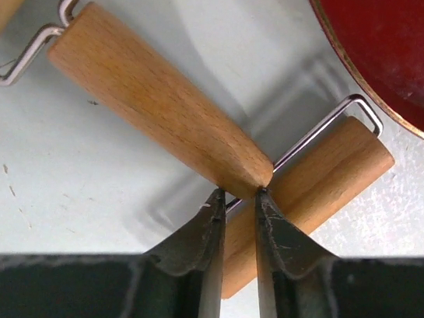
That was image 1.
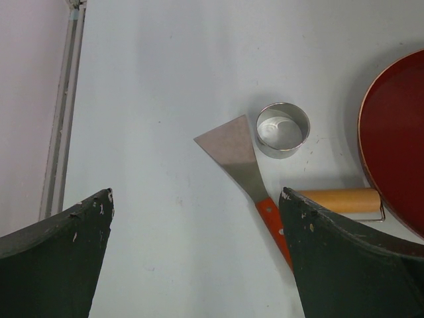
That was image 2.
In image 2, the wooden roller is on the right.
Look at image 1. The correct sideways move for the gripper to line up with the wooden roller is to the left.
